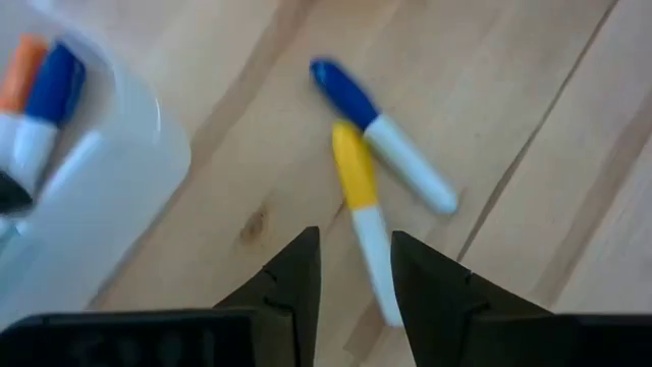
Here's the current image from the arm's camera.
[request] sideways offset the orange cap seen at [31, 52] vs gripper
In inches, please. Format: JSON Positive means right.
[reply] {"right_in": -6}
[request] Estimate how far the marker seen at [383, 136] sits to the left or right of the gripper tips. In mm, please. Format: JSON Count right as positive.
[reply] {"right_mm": 13}
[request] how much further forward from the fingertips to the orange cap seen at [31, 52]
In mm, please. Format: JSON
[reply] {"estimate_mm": 61}
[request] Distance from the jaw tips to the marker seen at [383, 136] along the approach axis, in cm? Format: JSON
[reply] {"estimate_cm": 4}
